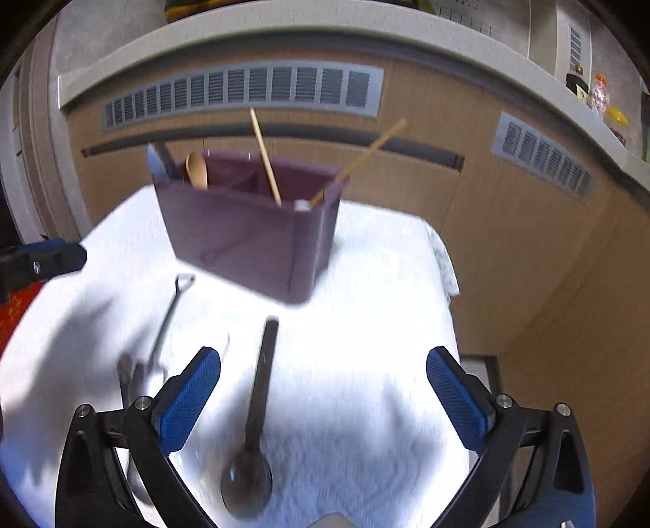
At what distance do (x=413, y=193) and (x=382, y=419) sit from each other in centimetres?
34.3

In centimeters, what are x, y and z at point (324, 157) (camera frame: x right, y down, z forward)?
(0.2, -18.5, 36.3)

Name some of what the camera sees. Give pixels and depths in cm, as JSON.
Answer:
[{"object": "wooden spoon", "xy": [198, 170], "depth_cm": 24.0}, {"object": "white cloth", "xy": [366, 333], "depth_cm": 21.9}, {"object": "maroon utensil holder", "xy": [252, 235], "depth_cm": 19.1}, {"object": "black spoon", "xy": [254, 426], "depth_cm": 14.7}]

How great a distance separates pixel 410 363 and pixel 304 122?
350 mm

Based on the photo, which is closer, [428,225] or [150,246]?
[150,246]

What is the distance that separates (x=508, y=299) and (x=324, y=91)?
59.5 centimetres

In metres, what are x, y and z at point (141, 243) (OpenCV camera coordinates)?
(-0.252, -0.045, 0.278)

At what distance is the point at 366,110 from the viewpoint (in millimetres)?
302

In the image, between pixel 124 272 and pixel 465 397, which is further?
pixel 124 272

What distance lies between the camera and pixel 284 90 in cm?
29.4

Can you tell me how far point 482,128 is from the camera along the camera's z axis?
27.8 cm

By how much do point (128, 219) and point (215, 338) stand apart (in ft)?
0.98

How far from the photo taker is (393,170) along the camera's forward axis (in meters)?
0.36

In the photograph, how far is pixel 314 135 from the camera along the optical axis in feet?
1.14

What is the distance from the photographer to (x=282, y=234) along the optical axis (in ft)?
0.59

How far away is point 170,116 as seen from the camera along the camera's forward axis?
323 mm

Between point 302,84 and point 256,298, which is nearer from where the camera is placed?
point 256,298

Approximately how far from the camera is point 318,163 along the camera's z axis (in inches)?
14.62
